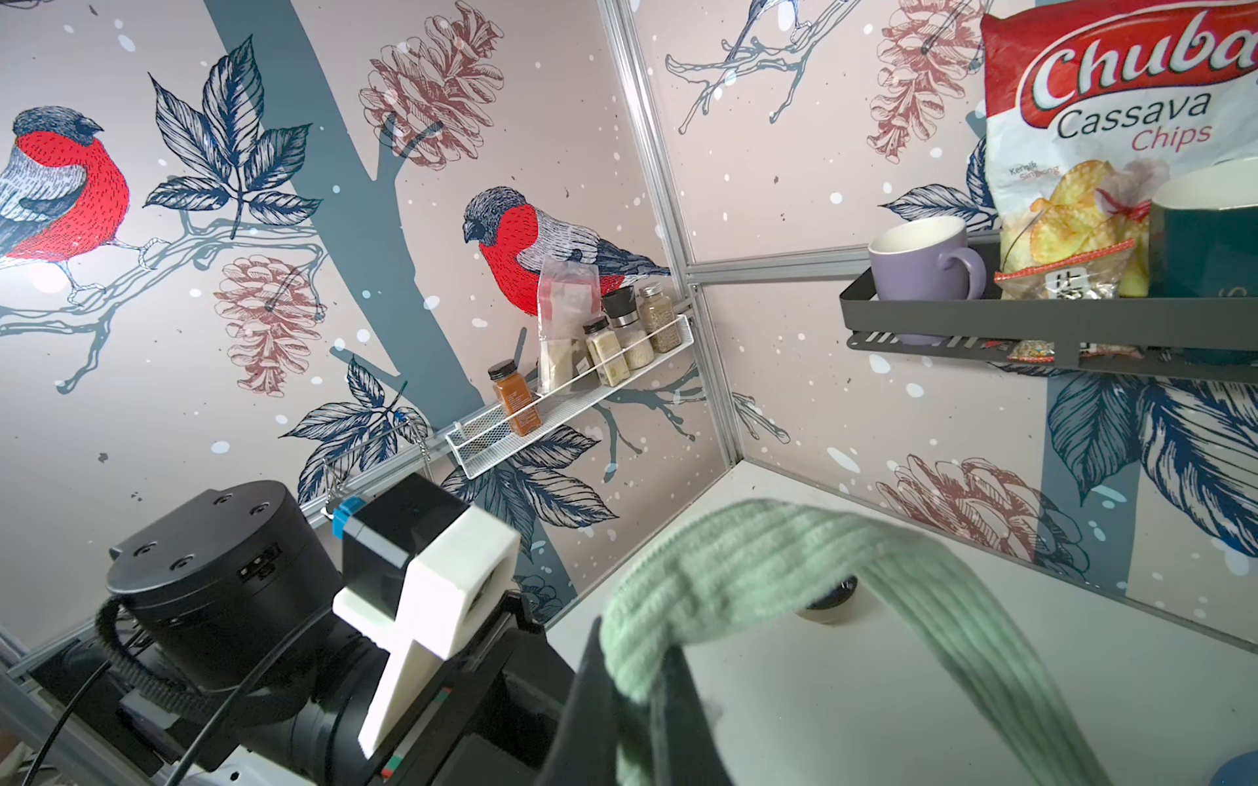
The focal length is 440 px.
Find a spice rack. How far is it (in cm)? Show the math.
Location: (482, 440)
Edges: (454, 454), (693, 335)
Apparent size = √((693 − 454)² + (454 − 335)²) = 267 px
Real size ≈ 45.2 cm
Depth = focal length × real size ÷ apparent size = 440 × 45.2 ÷ 267 = 74.5 cm
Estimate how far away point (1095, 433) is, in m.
0.527
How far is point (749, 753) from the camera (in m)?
0.520
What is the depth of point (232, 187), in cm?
53.6
